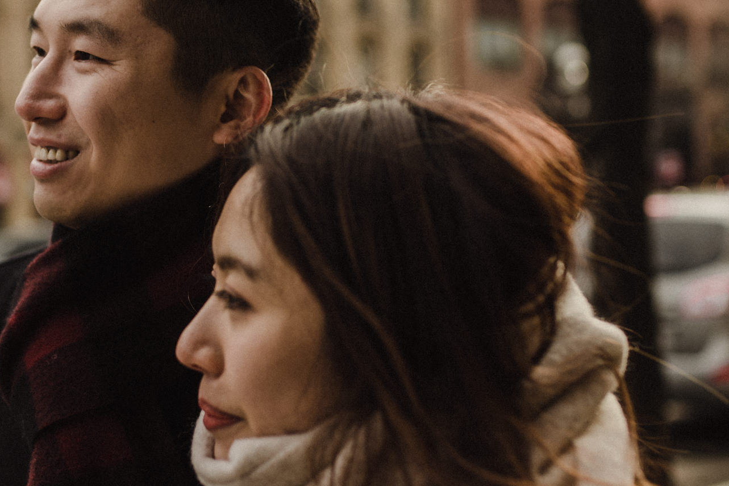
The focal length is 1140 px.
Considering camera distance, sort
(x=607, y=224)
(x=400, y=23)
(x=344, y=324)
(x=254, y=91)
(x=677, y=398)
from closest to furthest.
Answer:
1. (x=344, y=324)
2. (x=254, y=91)
3. (x=607, y=224)
4. (x=677, y=398)
5. (x=400, y=23)

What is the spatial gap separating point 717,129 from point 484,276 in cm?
4078

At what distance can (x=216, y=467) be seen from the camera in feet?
3.55

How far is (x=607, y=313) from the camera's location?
3292 millimetres

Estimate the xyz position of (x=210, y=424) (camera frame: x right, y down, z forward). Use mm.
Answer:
(-157, 185, 1148)

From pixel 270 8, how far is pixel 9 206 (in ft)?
92.4

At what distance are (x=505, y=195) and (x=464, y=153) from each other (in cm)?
6

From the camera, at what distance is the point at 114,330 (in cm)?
138

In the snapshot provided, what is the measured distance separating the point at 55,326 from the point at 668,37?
1715 inches

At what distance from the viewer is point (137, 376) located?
4.47 feet

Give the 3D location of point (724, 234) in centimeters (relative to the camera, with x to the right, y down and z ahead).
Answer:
(252, -5, 816)

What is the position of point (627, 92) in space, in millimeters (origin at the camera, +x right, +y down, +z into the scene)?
(939, -535, 4203)

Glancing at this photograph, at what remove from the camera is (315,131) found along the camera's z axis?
110cm

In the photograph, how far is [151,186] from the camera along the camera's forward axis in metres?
1.46

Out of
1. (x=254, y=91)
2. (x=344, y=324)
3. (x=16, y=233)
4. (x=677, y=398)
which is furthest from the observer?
(x=16, y=233)

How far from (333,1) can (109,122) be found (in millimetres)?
32598

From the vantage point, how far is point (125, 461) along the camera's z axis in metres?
1.30

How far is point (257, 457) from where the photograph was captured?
1043mm

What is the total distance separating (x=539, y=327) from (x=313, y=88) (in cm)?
167

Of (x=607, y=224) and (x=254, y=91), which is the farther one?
(x=607, y=224)

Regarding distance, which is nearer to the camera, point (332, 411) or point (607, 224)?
point (332, 411)

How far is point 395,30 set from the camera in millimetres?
35019

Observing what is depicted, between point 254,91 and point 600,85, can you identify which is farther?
point 600,85
